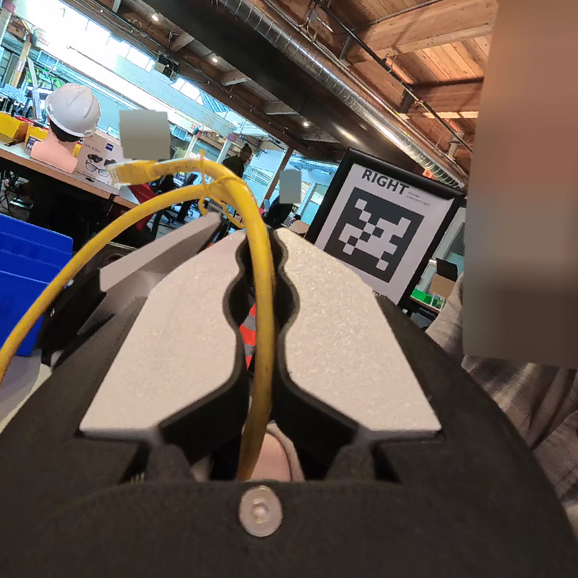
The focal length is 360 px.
Q: distance between the marker sign at pixel 381,238 and the spot at 17,231? [centimeters]
64.6

Q: distance between the spot at 374,57 and the spot at 371,272? [centimeters]
367.6

Q: distance between the spot at 34,259 and the spot at 358,21? [centimeters]
474.7

Q: distance between the spot at 345,256 and the spot at 507,492? [centimeters]
71.9

From the viewpoint of this shot, is the marker sign at pixel 381,238 under 200 cm away? (yes/no)
yes

What's the depth to the spot at 345,256? [centimeters]
76.6

Which one's nearer, the spot at 507,492 or the spot at 374,57?
spot at 507,492

I need to know if the spot at 17,231 is closer than 20 cm to the camera. (yes/no)
no

